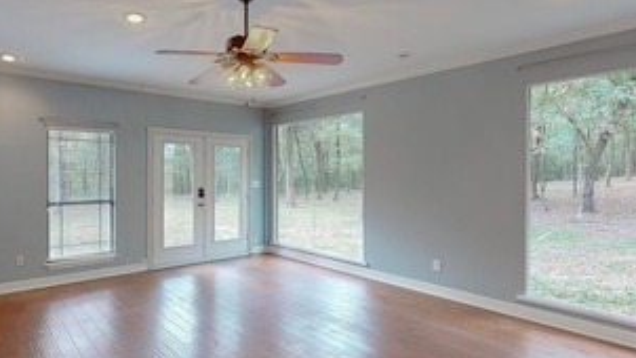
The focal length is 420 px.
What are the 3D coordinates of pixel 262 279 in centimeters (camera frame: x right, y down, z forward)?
(-81, 127, 538)

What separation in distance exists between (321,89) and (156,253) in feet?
10.7

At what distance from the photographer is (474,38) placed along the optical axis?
4.29 metres

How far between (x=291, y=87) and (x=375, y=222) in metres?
2.09

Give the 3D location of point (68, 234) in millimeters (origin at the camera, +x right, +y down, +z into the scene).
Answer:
(-3129, 699, 4633)

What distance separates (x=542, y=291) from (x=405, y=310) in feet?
3.97

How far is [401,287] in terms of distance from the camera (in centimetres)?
542

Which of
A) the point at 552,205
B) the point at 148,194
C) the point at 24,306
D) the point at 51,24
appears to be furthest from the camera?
the point at 148,194

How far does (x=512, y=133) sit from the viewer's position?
4672mm

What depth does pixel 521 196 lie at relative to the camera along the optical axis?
4.62 m

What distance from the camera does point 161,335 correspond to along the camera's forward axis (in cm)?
332

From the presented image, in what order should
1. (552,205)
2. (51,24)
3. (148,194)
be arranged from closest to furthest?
(51,24) < (552,205) < (148,194)

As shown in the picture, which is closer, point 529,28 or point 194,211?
point 529,28

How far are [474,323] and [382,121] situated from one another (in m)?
2.48

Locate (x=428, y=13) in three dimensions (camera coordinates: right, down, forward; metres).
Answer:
(0.74, -1.26, 3.50)

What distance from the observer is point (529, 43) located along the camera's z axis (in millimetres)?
4487

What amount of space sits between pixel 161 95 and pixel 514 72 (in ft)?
13.4

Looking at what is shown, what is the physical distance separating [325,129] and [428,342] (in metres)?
3.49

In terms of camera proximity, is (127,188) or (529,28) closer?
(529,28)

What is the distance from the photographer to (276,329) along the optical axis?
372 cm

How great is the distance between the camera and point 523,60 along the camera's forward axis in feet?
15.1

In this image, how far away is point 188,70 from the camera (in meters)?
4.60

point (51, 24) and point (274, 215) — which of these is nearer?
point (51, 24)
